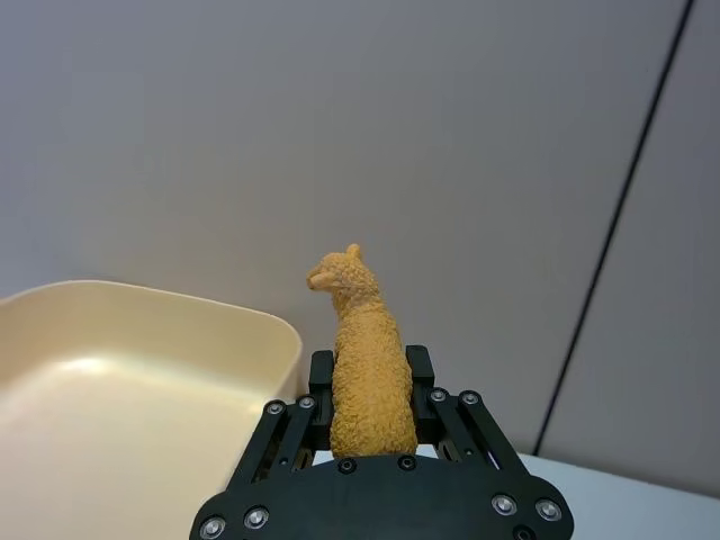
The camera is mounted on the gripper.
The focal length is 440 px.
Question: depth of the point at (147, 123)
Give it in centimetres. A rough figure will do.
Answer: 32 centimetres

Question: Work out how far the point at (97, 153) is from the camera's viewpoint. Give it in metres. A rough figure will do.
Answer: 0.34 metres

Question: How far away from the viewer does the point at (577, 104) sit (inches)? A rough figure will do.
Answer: 10 inches

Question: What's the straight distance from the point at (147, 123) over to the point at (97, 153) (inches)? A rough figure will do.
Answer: 2 inches

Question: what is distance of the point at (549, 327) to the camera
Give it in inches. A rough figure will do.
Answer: 12 inches

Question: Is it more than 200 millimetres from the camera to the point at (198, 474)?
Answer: Yes

